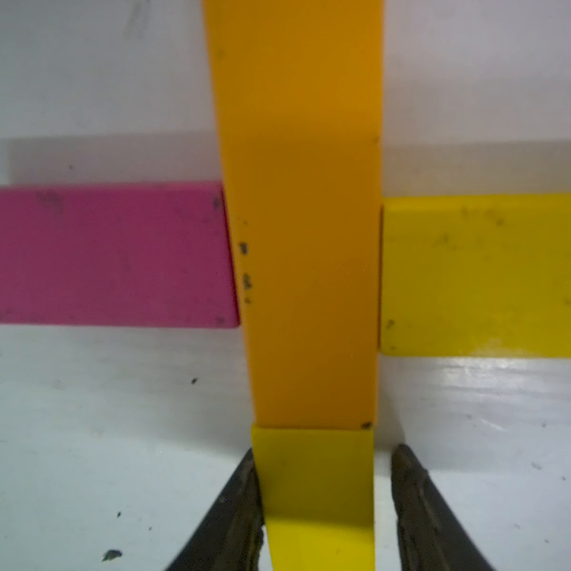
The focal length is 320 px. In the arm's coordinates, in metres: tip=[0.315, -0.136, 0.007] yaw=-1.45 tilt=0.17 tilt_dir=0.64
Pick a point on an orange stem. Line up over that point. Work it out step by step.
Orange stem: pixel (299, 222)
Spot straight below the gripper: (330, 462)
Gap right in the image ≈ -0.005 m
Gap up in the image ≈ 0.068 m
Image right, in the arm's axes = (cos(yaw), sin(yaw)) = (cos(-1.45), sin(-1.45)) = (0.121, -0.993)
Image up, in the arm's axes = (-sin(yaw), cos(yaw)) = (0.993, 0.121)
Move = gap right × image right + gap up × image up = -0.005 × (0.121, -0.993) + 0.068 × (0.993, 0.121) = (0.067, 0.013) m
New position = tip + move = (0.315, -0.136) + (0.067, 0.013) = (0.382, -0.123) m
Length of the move = √(0.067² + 0.013²) = 0.068 m
Lined up before moving (within 0.02 m)? 0.068 ≥ 0.02, so no
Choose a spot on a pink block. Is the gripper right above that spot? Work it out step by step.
Pink block: pixel (90, 254)
Spot straight below the gripper: (330, 462)
Gap right in the image ≈ -0.049 m
Gap up in the image ≈ 0.061 m
Image right, in the arm's axes = (cos(yaw), sin(yaw)) = (cos(-1.45), sin(-1.45)) = (0.121, -0.993)
Image up, in the arm's axes = (-sin(yaw), cos(yaw)) = (0.993, 0.121)
Move = gap right × image right + gap up × image up = -0.049 × (0.121, -0.993) + 0.061 × (0.993, 0.121) = (0.055, 0.056) m
New position = tip + move = (0.315, -0.136) + (0.055, 0.056) = (0.370, -0.080) m
Length of the move = √(0.055² + 0.056²) = 0.078 m
Lined up (within 0.02 m)? 0.078 ≥ 0.02, so no
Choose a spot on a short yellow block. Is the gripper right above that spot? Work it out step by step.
Short yellow block: pixel (313, 480)
Spot straight below the gripper: (330, 462)
Gap right in the image ≈ -0.003 m
Gap up in the image ≈ 0.007 m (measured parallel to the ground, though from here the point appears below the landing spot)
Image right, in the arm's axes = (cos(yaw), sin(yaw)) = (cos(-1.45), sin(-1.45)) = (0.121, -0.993)
Image up, in the arm's axes = (-sin(yaw), cos(yaw)) = (0.993, 0.121)
Move = gap right × image right + gap up × image up = -0.003 × (0.121, -0.993) + 0.007 × (0.993, 0.121) = (0.007, 0.004) m
New position = tip + move = (0.315, -0.136) + (0.007, 0.004) = (0.322, -0.132) m
Length of the move = √(0.007² + 0.004²) = 0.008 m
Lined up (within 0.02 m)? 0.008 < 0.02, so yes
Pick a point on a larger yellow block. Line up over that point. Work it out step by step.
Larger yellow block: pixel (550, 276)
Spot straight below the gripper: (330, 462)
Gap right in the image ≈ 0.043 m
Gap up in the image ≈ 0.059 m
Image right, in the arm's axes = (cos(yaw), sin(yaw)) = (cos(-1.45), sin(-1.45)) = (0.121, -0.993)
Image up, in the arm's axes = (-sin(yaw), cos(yaw)) = (0.993, 0.121)
Move = gap right × image right + gap up × image up = 0.043 × (0.121, -0.993) + 0.059 × (0.993, 0.121) = (0.064, -0.036) m
New position = tip + move = (0.315, -0.136) + (0.064, -0.036) = (0.379, -0.172) m
Length of the move = √(0.064² + (-0.036)²) = 0.073 m
Lined up before moving (within 0.02 m)? 0.073 ≥ 0.02, so no
